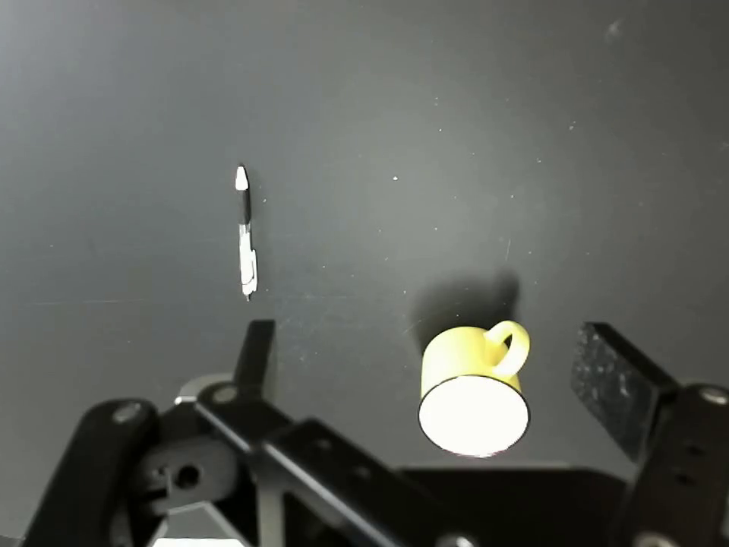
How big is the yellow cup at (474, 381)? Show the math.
Actual size ≈ 11.7 cm
Opposite edges: (474, 327), (474, 456)
Size in the image = 456 - 327 = 129 px
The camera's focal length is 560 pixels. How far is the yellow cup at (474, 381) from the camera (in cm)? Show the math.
Depth = focal length * actual size / size in the image = 560 * 11.7 / 129 = 50.8 cm
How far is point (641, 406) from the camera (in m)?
0.13
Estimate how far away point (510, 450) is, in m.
0.62
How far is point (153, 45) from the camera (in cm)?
46.0
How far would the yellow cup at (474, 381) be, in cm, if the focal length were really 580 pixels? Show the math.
Depth = focal length * actual size / size in the image = 580 * 11.7 / 129 = 52.6 cm
